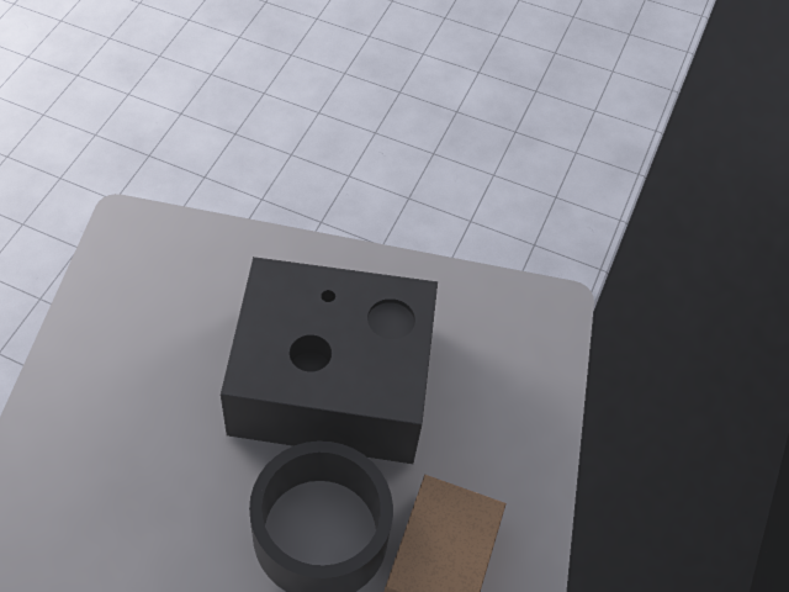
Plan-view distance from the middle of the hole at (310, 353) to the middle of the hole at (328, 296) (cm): 4.8 cm
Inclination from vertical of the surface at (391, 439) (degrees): 0°
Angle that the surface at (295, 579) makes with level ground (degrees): 89°
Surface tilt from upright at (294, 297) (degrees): 90°
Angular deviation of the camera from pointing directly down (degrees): 34°
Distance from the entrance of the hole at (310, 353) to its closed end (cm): 2.4 cm
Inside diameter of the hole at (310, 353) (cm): 2.9 cm
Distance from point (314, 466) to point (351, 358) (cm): 7.8 cm
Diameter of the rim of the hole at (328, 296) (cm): 1.1 cm
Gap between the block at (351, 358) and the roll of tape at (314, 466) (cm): 1.5 cm
